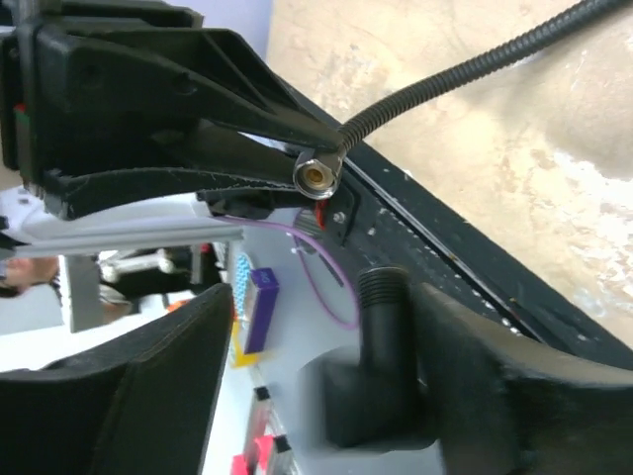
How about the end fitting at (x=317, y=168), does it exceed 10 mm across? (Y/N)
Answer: Y
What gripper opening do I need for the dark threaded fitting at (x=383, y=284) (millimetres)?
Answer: approx. 18 mm
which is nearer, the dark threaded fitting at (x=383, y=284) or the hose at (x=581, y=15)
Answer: the dark threaded fitting
